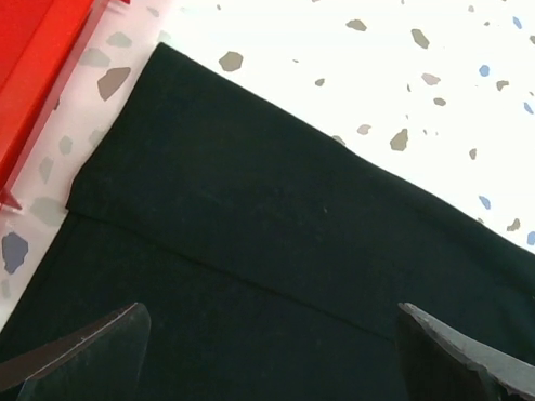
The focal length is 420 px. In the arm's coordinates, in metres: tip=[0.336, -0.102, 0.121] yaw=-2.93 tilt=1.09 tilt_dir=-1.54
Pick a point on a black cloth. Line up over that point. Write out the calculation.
Black cloth: pixel (270, 251)
Spot straight below the gripper: (213, 323)
Offset right in the image ≈ 0.034 m
Offset up in the image ≈ 0.047 m
Image right, in the arm's axes = (cos(yaw), sin(yaw)) = (cos(-2.93), sin(-2.93)) = (-0.978, -0.210)
Image up, in the arm's axes = (-sin(yaw), cos(yaw)) = (0.210, -0.978)
Move = offset right · image right + offset up · image up = 0.034 · (-0.978, -0.210) + 0.047 · (0.210, -0.978) = (-0.023, -0.053) m
Target = tip + move = (0.336, -0.102) + (-0.023, -0.053) = (0.313, -0.155) m
Distance to move = √((-0.023)² + (-0.053)²) = 0.058 m
Lined up before moving (within 0.02 m)? 0.058 ≥ 0.02, so no
